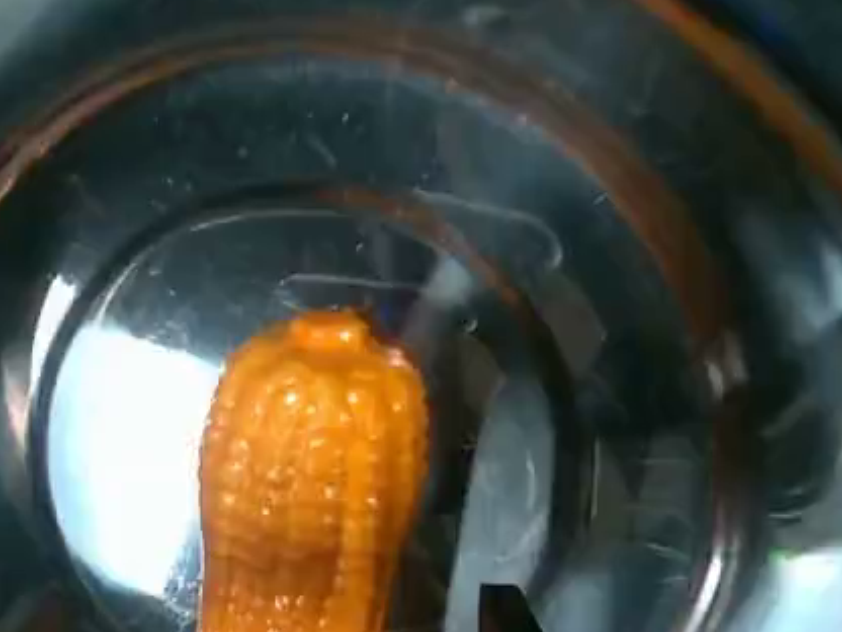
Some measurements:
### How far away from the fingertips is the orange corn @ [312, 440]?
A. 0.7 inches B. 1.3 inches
B

